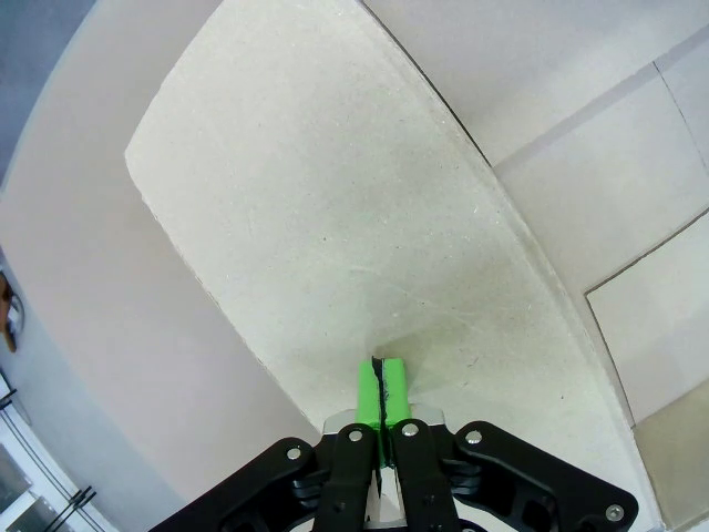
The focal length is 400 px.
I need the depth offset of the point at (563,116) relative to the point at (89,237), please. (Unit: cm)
Just about -11.8 centimetres.
